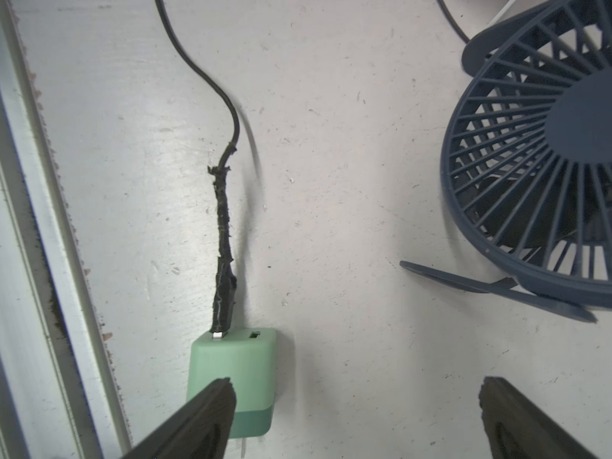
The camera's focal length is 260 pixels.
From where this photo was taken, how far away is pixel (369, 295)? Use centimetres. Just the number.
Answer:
16.3
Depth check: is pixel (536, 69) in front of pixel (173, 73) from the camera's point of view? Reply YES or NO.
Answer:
YES
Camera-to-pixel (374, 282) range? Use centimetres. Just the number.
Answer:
16.4
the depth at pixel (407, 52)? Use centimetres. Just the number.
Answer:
17.2
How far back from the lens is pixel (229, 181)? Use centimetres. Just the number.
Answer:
15.9
